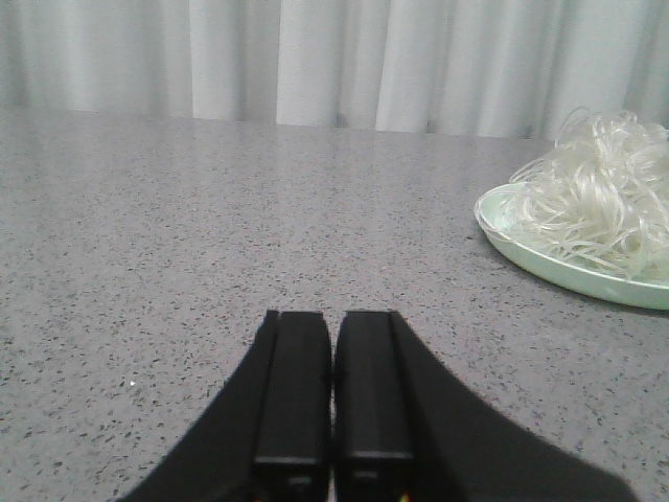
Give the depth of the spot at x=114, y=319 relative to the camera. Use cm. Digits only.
26.3
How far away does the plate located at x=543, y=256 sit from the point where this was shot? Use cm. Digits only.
31.5
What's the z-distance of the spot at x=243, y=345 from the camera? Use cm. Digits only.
24.8
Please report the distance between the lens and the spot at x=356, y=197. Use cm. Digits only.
44.8
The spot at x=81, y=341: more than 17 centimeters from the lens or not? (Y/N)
Y.
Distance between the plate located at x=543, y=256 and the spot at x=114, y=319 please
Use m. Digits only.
0.247
